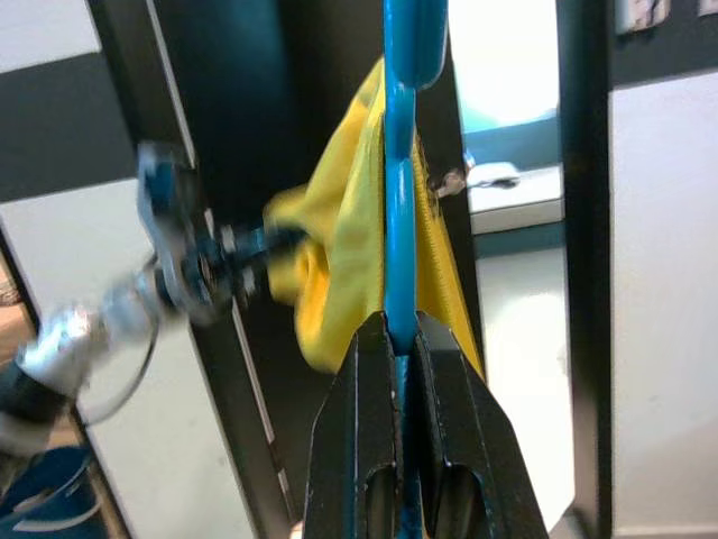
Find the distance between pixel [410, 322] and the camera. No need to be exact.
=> 9 centimetres.
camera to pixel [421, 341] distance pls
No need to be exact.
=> 9 centimetres.
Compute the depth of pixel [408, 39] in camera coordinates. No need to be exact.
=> 8 centimetres.
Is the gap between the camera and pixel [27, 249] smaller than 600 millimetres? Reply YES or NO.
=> NO.
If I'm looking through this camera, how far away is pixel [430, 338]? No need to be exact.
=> 9 centimetres.
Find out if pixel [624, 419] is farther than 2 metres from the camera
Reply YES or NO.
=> NO.
